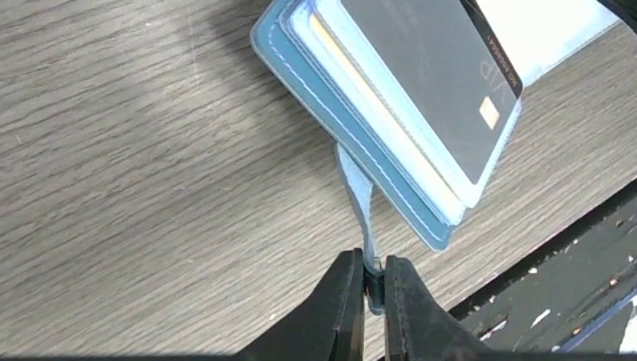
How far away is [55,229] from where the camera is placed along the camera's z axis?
6.86 inches

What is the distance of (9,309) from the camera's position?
174mm

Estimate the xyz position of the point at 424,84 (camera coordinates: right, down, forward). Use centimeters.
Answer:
(3.5, -3.1, 18.5)

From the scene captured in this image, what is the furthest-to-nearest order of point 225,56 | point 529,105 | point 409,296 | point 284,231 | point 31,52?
point 529,105, point 284,231, point 225,56, point 31,52, point 409,296

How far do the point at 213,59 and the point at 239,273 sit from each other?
7.3 cm

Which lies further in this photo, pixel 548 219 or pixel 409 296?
pixel 548 219

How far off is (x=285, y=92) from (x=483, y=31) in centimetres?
7.4

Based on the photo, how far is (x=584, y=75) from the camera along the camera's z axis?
10.18 inches

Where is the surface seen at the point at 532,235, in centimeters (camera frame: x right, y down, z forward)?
(10.4, 2.6, 26.8)

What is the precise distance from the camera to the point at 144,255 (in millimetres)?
188

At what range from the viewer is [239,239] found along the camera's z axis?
0.20m

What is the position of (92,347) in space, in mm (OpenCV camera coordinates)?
(-70, 52, 187)

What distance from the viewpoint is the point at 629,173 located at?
291 mm

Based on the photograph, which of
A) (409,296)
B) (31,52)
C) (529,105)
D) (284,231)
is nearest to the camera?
(409,296)

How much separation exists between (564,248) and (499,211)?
0.06 metres

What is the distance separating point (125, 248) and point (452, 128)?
11.2 cm

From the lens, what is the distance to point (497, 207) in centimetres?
25.3

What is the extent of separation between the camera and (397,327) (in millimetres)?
92

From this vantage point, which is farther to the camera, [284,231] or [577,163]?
[577,163]

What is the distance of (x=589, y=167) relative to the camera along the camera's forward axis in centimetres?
27.5

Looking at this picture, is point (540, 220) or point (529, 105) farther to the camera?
point (540, 220)

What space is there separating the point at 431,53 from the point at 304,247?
0.08m

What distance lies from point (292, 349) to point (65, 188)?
0.376ft
